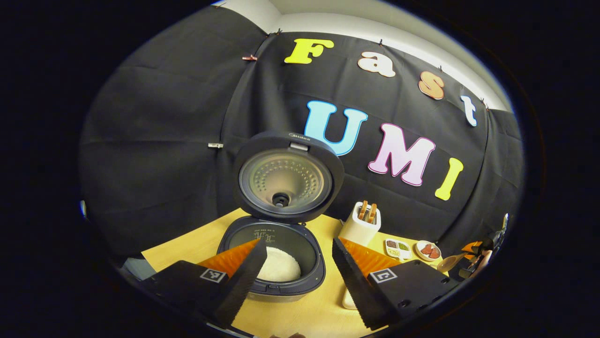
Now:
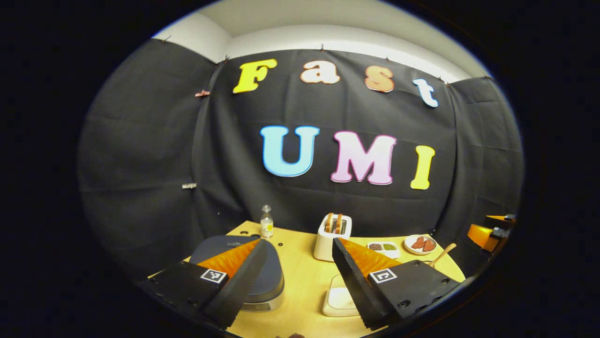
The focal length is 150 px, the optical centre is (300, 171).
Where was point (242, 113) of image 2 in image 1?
[291, 83]
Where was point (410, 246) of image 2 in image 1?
[420, 250]
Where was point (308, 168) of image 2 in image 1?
[348, 150]
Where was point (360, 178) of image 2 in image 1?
[394, 173]
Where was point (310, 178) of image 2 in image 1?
[347, 162]
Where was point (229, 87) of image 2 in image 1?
[280, 56]
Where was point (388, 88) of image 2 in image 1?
[439, 96]
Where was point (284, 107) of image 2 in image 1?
[337, 86]
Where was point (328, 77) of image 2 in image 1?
[384, 70]
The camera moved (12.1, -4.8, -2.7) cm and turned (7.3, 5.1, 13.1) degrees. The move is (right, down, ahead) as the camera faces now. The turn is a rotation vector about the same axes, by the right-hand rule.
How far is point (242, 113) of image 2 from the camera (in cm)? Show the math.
Match in image 1: (291, 83)
Lens distortion: too large to triangulate
Estimated depth ~ 84.1 cm
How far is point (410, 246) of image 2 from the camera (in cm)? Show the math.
Match in image 1: (420, 250)
Lens distortion: too large to triangulate
Estimated depth ~ 51.0 cm
